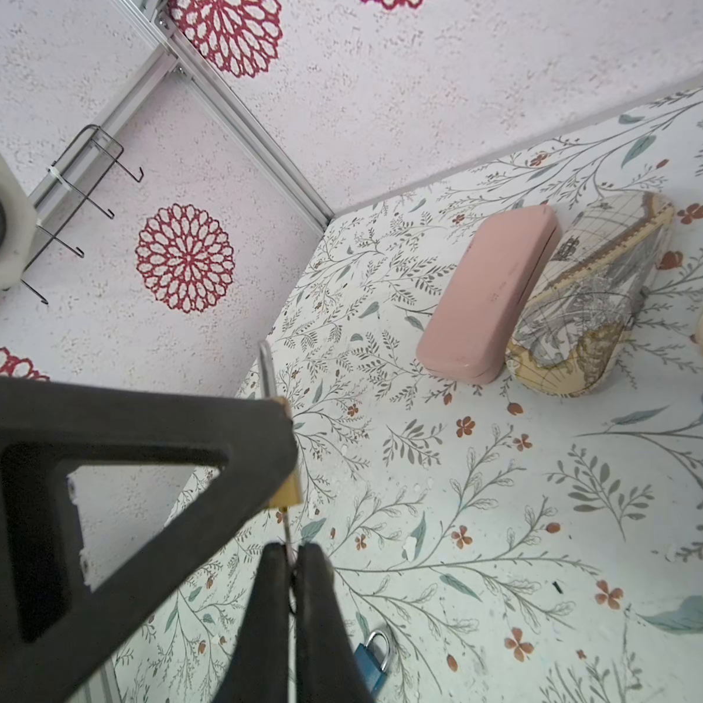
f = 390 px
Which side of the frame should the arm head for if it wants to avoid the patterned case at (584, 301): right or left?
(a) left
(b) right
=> (a) left
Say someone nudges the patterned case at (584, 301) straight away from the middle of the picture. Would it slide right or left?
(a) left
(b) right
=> (b) right
